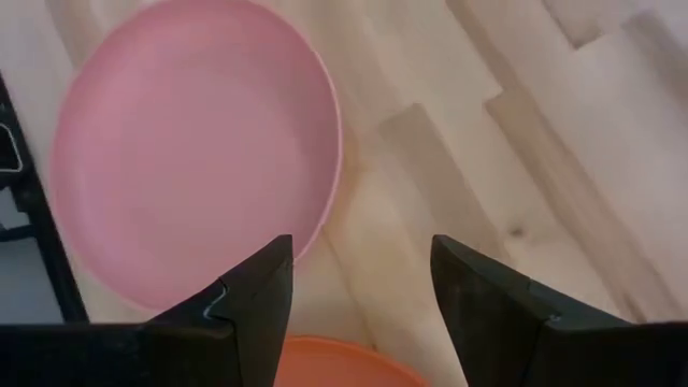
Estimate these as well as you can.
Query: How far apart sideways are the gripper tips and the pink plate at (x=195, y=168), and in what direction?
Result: Something like 112 mm to the left.
